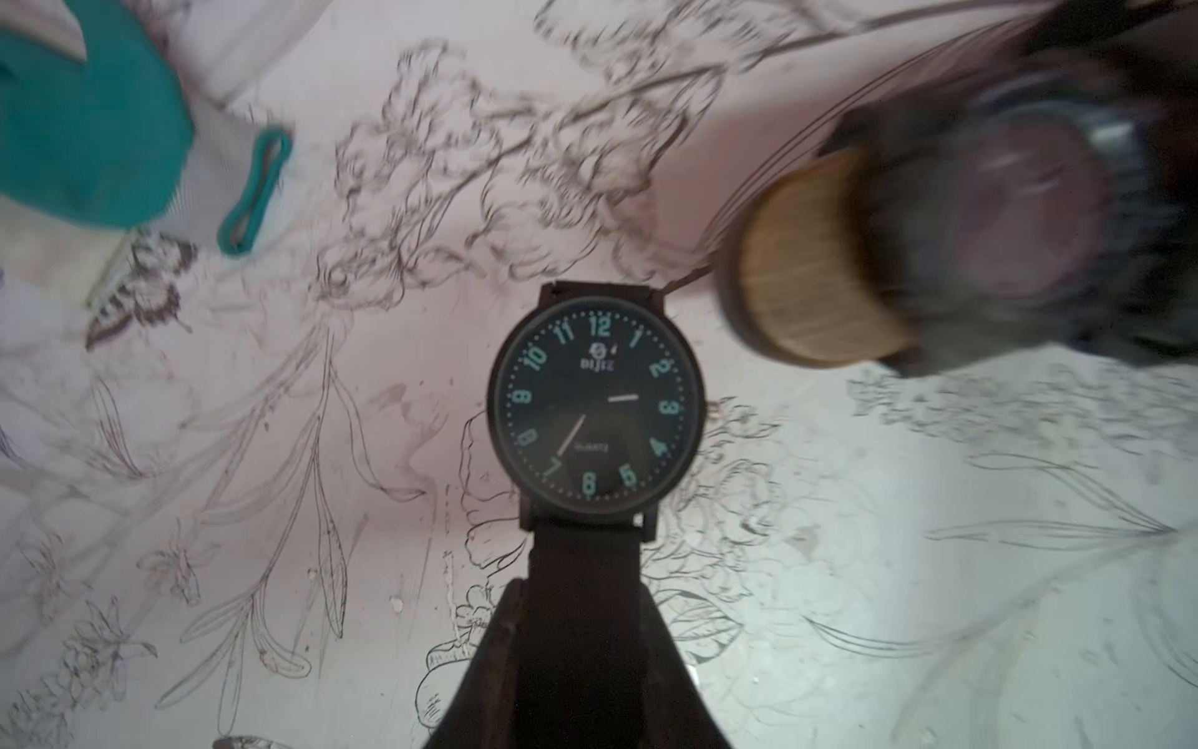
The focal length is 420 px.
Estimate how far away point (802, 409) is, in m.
0.177
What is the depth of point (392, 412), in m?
0.201
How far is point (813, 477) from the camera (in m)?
0.174
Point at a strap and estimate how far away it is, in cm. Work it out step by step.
Pixel: (580, 672)
Edge pixels: (519, 634), (641, 637)
Span in the image = √((641 − 519)² + (637 − 634)²) = 122 px
Actual span ≈ 2.1 cm
Distance from the camera = focal length × actual span / span in the image = 420 × 2.1 / 122 = 7.2 cm
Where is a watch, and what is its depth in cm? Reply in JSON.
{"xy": [605, 352], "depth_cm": 7.6}
